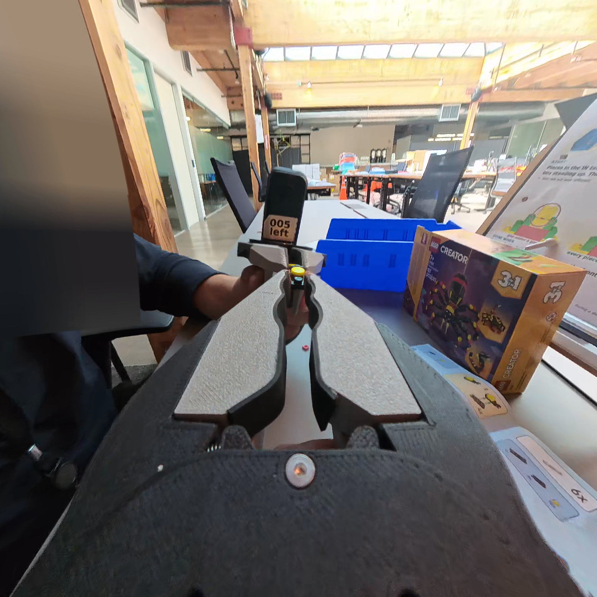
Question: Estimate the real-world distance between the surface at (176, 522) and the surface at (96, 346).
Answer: Around 0.63 m

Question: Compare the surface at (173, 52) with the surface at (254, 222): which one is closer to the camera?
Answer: The surface at (254, 222)

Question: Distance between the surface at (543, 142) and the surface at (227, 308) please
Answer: Around 6.96 m

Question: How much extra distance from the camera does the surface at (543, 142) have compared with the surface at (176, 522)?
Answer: Around 4.60 m

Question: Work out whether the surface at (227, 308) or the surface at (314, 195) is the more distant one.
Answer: The surface at (314, 195)

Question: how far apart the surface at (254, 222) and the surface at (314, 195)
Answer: Around 2.50 m

